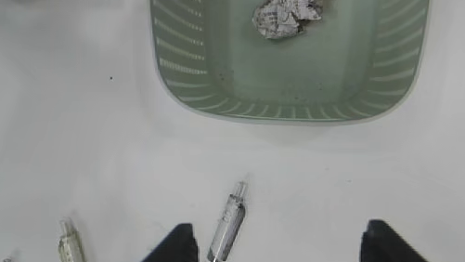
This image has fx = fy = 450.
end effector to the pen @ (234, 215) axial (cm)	18.3
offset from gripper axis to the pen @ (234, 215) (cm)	left 2.8 and down 11.6
